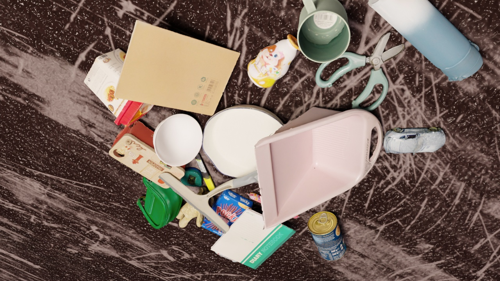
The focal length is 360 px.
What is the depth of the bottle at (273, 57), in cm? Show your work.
Edges: (250, 79), (296, 39)
True span: about 11.5 cm
Span in the image = sqrt((296 - 250)^2 + (79 - 39)^2) = 61 px
Depth = focal length * true span / span in the image = 360 * 11.5 / 61 = 67.9 cm
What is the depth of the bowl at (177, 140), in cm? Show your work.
Edges: (177, 113), (177, 166)
True span: about 11.9 cm
Span in the image = 166 - 113 = 53 px
Depth = focal length * true span / span in the image = 360 * 11.9 / 53 = 80.8 cm
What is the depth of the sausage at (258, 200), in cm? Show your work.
Edges: (247, 193), (299, 216)
True span: about 14.8 cm
Span in the image = sqrt((299 - 247)^2 + (216 - 193)^2) = 57 px
Depth = focal length * true span / span in the image = 360 * 14.8 / 57 = 93.5 cm
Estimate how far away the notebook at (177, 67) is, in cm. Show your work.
Edges: (124, 58), (224, 90)
True span: about 19.7 cm
Span in the image = sqrt((224 - 124)^2 + (90 - 58)^2) = 105 px
Depth = focal length * true span / span in the image = 360 * 19.7 / 105 = 67.5 cm
